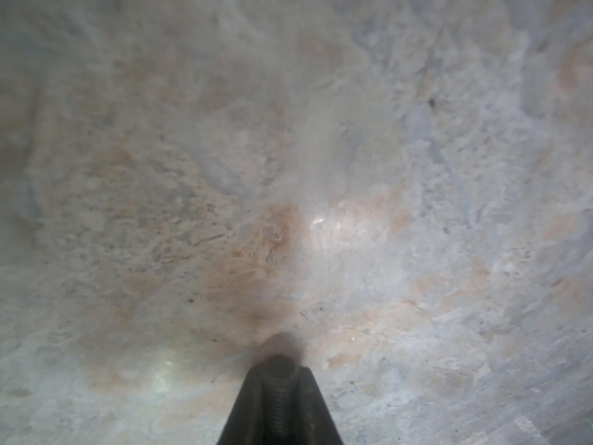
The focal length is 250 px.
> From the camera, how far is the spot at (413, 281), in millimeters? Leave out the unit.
87
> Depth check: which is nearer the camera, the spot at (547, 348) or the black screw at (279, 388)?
black screw at (279, 388)
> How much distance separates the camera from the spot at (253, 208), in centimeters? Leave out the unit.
6.3
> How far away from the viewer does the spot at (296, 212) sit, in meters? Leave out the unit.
0.066
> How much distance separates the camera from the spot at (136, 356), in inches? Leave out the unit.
3.0
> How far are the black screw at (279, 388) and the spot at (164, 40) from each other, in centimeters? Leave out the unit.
9.4
